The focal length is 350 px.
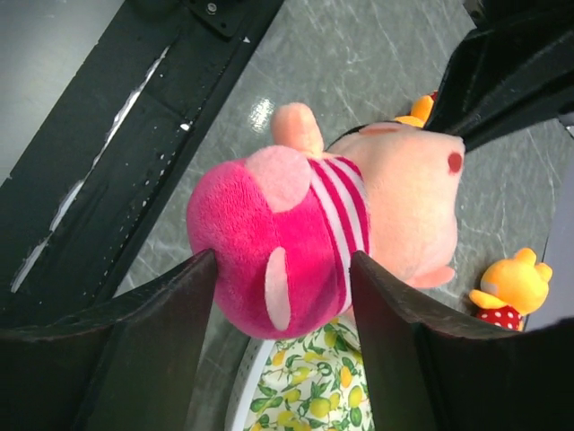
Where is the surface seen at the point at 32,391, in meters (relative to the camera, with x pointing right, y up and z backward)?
(-0.037, -0.025, -0.050)

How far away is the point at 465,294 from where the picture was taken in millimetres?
613

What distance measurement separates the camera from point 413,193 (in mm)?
167

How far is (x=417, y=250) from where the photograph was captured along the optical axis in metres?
0.171

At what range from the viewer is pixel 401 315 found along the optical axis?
79 mm

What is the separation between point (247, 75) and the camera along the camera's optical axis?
43.1 centimetres

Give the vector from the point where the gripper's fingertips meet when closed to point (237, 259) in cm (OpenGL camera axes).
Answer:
(-1.6, 0.1, 1.5)

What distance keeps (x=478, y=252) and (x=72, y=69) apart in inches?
25.87

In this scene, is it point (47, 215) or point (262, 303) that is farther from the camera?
point (47, 215)

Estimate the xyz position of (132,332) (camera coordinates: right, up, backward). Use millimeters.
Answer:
(-33, -24, -72)

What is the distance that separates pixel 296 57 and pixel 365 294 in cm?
42.2

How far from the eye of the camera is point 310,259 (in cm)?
13.5

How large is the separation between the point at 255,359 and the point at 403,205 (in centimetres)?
24.4

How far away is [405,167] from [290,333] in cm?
9.5

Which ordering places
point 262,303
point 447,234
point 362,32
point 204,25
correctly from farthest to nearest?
1. point 362,32
2. point 204,25
3. point 447,234
4. point 262,303

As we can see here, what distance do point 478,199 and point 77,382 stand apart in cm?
68.7

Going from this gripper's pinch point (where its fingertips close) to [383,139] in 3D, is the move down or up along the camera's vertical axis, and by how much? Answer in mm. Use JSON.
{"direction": "up", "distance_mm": 58}

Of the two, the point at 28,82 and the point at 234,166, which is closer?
the point at 234,166

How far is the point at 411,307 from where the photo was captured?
8.5 centimetres

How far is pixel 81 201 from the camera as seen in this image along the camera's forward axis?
0.345 meters

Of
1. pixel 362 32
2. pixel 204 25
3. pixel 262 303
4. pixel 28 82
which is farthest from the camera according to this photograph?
pixel 362 32

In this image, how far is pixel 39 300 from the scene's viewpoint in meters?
0.328

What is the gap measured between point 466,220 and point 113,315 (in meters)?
0.639

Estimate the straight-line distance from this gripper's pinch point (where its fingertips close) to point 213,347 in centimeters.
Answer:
30.3

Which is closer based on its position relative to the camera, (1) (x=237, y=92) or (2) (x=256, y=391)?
(2) (x=256, y=391)

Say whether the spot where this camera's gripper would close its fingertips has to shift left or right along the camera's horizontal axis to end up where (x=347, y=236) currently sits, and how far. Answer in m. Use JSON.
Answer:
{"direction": "right", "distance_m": 0.027}

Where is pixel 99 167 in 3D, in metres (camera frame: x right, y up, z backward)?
(-0.196, 0.046, -0.352)
